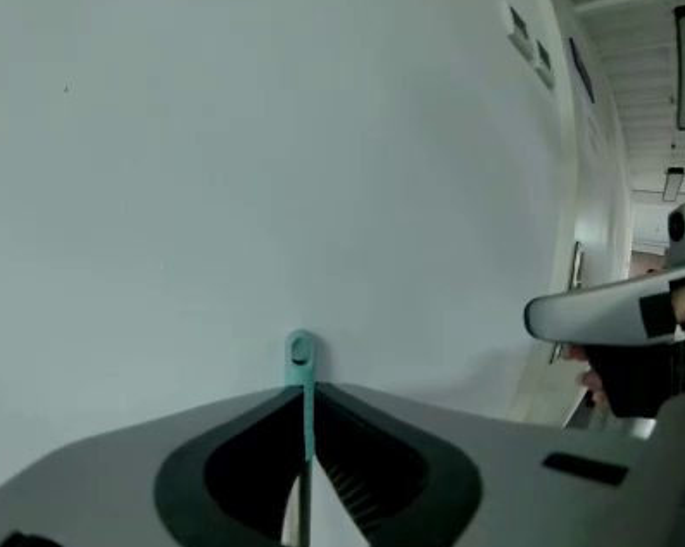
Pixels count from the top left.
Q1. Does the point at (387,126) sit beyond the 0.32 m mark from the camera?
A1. Nope

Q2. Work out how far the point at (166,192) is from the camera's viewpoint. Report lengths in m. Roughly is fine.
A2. 0.13 m

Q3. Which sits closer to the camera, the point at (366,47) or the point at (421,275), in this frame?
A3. The point at (366,47)

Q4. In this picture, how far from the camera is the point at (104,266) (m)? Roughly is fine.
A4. 0.11 m

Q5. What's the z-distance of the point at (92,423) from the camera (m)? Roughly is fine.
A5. 0.12 m

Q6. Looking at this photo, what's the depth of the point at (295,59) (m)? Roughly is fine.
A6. 0.15 m

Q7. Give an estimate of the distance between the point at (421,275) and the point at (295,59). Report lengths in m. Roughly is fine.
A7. 0.22 m

